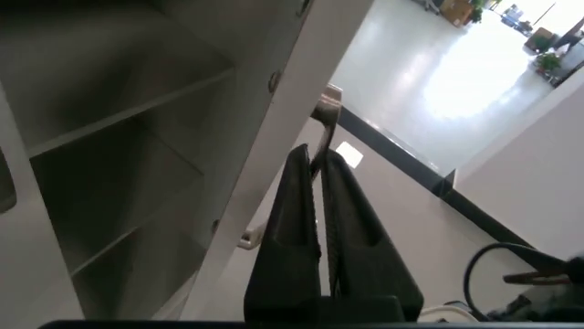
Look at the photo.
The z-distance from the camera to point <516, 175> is 122 cm.
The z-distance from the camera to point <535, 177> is 118 cm.
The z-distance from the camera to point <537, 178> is 118 cm.
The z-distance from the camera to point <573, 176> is 110 cm.
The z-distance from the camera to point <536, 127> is 113 cm.
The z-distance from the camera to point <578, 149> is 107 cm.
